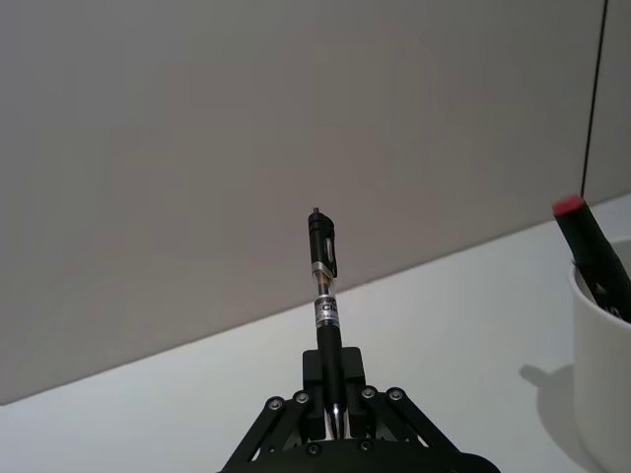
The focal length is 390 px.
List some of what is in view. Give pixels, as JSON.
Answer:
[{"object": "pen", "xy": [325, 296]}]

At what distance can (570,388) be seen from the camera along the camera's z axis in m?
0.265

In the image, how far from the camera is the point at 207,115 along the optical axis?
0.305m

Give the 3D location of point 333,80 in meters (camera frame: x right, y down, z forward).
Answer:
(0.014, -0.125, 0.322)

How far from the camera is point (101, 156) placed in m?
0.293

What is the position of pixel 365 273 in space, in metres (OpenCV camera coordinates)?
(0.050, 0.044, 0.403)

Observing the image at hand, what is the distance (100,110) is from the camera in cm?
28.2

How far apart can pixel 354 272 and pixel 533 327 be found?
16.6cm

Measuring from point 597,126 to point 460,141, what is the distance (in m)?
0.174

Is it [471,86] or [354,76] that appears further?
[471,86]

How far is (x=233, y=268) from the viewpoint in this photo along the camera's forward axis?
358 mm

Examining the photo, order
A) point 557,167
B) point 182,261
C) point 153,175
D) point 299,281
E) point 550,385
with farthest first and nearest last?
point 557,167, point 299,281, point 182,261, point 153,175, point 550,385

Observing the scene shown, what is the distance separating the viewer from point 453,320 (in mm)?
340

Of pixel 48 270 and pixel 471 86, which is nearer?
pixel 48 270

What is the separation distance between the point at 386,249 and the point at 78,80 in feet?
0.986

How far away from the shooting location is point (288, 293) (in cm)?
38.3

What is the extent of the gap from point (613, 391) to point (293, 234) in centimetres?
25.4

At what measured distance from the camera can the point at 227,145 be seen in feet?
1.041
